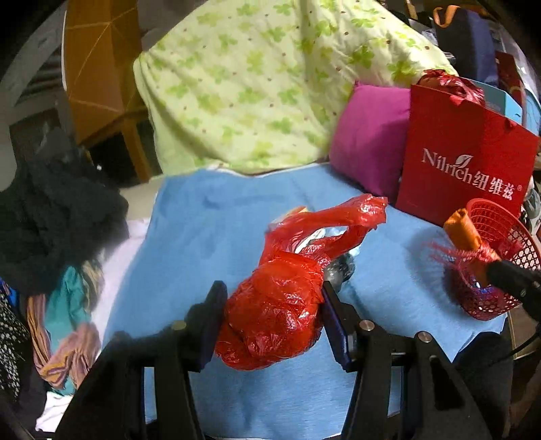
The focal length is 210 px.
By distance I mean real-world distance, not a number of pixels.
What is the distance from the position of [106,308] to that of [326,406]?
20.79 inches

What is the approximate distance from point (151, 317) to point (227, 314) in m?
0.35

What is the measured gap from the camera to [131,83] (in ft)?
2.27

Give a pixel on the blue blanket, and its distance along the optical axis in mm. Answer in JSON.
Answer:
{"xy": [210, 230], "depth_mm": 556}

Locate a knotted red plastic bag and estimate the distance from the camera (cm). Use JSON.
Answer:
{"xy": [273, 314], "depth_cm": 9.2}

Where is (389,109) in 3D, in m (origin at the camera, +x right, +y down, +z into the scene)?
(0.341, -0.351, 0.445)

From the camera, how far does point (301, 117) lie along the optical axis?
90.4 cm

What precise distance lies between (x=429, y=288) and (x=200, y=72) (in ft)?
3.96

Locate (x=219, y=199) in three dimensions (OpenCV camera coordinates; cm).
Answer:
(-16.6, -10.7, 67.1)

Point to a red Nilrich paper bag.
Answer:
(463, 162)

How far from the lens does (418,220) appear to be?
0.43m

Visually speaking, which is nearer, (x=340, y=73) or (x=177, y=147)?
(x=340, y=73)

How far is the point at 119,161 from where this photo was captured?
81.8 centimetres

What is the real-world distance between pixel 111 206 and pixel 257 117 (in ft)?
2.50

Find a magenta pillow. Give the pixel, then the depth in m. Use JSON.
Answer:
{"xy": [368, 141], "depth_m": 0.498}

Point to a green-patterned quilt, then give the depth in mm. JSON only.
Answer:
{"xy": [257, 78], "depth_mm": 821}

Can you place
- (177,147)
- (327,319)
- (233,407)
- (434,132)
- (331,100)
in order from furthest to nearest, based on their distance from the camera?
(177,147)
(331,100)
(434,132)
(233,407)
(327,319)

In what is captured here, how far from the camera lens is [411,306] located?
0.27m

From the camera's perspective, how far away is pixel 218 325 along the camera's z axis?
0.307 ft

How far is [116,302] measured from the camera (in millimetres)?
383

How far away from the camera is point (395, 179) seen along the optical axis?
0.47m

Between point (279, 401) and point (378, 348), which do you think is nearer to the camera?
point (378, 348)
